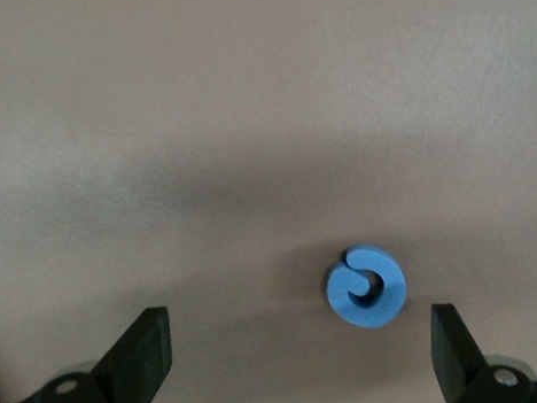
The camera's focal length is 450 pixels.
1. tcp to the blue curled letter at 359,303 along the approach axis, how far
22 mm
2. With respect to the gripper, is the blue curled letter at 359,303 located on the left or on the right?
right
